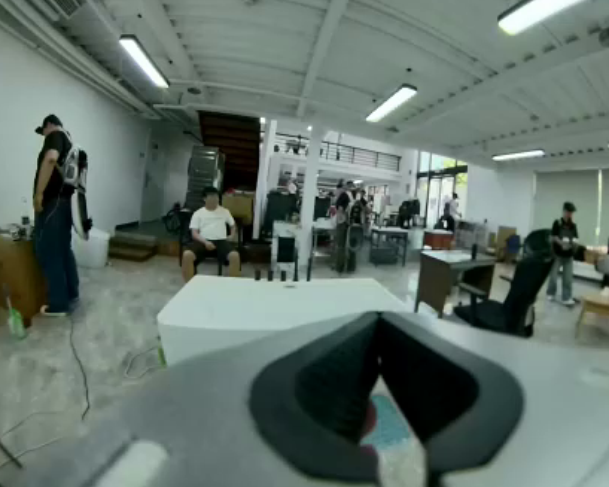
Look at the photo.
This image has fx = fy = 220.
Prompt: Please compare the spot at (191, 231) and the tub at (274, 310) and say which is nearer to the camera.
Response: The tub at (274, 310)

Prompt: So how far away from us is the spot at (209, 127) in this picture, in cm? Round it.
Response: Approximately 419 cm

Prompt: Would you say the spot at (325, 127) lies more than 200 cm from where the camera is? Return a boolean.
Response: True

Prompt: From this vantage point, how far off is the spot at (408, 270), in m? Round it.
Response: Approximately 4.02 m

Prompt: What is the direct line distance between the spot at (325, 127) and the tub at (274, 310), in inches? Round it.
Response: Approximately 138 in

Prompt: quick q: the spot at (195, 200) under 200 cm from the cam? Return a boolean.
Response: False

